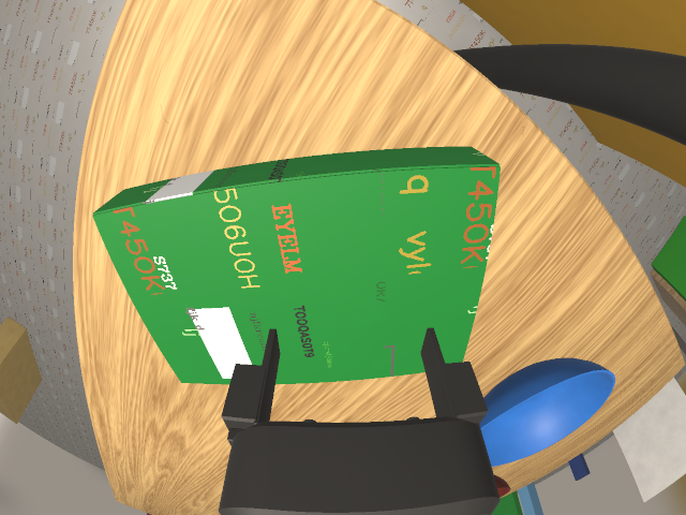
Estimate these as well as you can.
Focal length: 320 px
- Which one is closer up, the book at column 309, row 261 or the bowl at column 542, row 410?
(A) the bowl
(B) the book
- B
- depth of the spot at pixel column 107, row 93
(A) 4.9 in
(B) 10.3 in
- A
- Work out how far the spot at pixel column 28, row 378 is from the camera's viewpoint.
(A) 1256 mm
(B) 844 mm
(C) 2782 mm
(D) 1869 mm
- A
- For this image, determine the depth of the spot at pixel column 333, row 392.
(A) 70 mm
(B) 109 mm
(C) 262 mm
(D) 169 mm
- C
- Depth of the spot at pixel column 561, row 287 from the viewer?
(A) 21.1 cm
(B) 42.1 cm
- A
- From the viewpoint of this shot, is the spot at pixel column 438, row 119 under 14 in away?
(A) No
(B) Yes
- B
